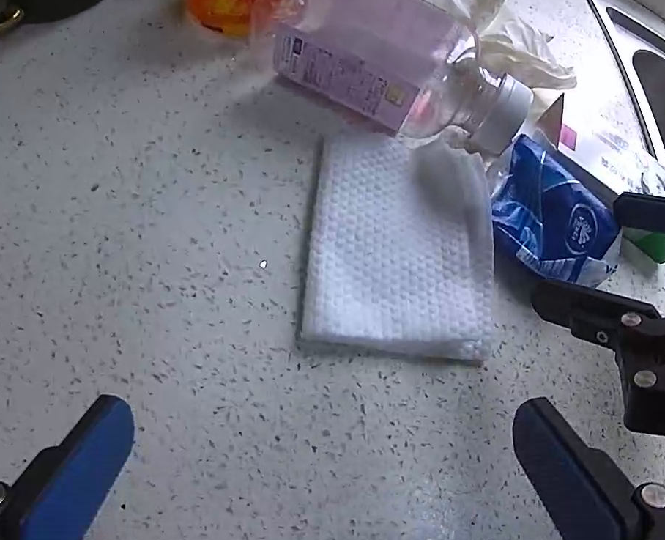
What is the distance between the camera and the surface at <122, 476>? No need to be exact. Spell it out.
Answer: fourteen centimetres
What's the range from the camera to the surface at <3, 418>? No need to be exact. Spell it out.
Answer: fourteen centimetres
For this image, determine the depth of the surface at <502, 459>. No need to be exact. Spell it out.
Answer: seventeen centimetres
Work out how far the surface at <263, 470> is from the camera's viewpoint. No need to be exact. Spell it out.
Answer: fifteen centimetres
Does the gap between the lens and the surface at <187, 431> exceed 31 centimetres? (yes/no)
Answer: no
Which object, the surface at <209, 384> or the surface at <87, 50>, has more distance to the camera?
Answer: the surface at <87, 50>
